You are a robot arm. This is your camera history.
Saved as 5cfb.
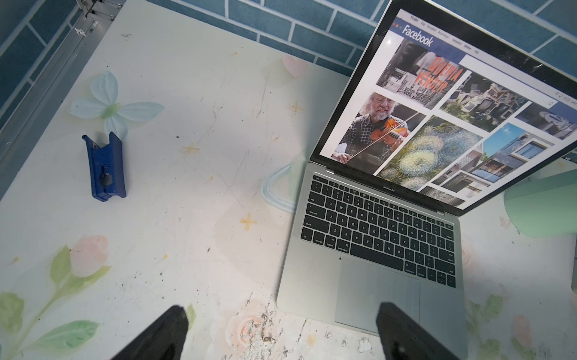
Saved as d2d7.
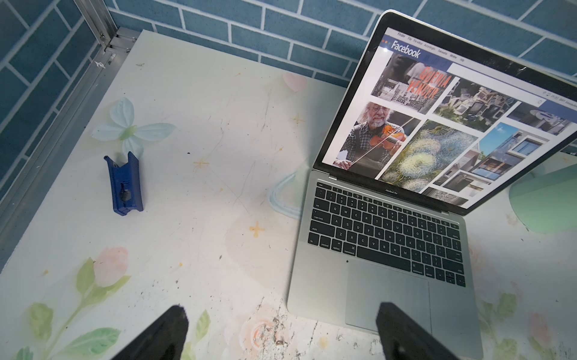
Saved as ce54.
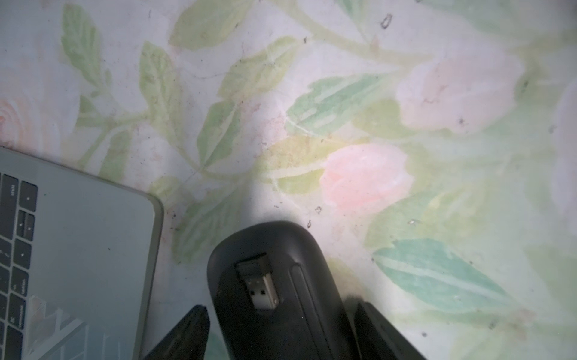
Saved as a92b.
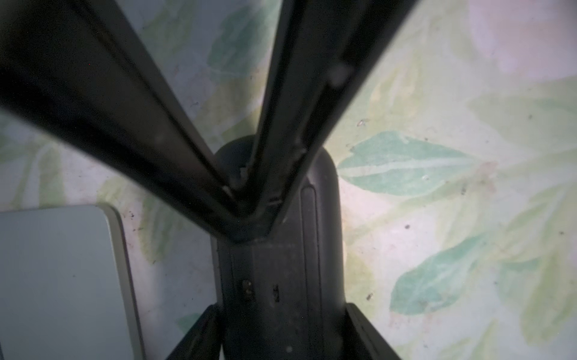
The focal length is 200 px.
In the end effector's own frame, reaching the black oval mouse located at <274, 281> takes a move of 3 millimetres to the left, 30 millimetres up and 12 millimetres back.
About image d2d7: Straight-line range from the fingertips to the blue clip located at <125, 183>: 289 millimetres.
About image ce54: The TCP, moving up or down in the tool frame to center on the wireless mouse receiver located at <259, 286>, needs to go 25 millimetres up.
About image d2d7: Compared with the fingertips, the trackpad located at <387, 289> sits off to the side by 160 millimetres to the right.
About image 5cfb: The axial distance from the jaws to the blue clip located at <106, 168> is 179 millimetres.
